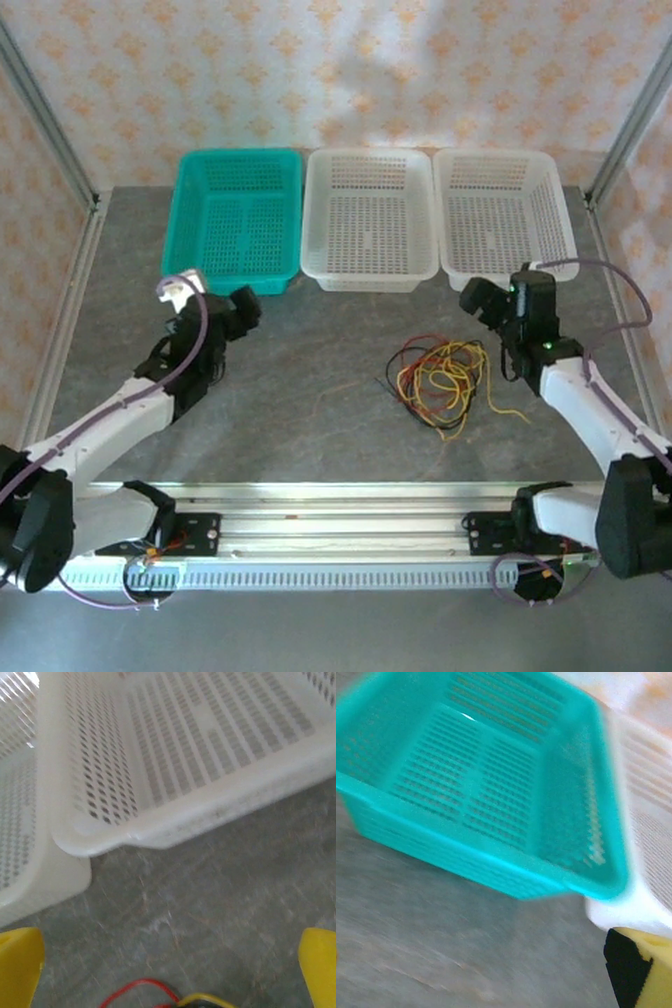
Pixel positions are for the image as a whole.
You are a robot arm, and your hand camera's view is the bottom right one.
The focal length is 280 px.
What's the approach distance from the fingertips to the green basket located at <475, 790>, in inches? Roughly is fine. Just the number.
11
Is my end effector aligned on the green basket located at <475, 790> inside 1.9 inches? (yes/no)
Yes
